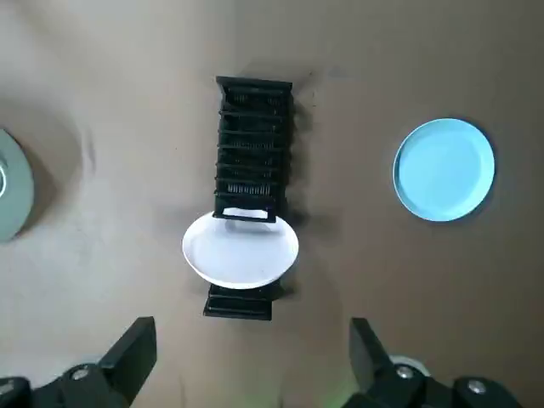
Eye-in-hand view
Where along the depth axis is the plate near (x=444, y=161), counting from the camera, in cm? 59.9cm
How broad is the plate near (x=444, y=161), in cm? 18.2cm
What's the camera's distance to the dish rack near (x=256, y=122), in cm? 56.5cm
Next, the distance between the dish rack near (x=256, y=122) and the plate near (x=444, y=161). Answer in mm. 350mm
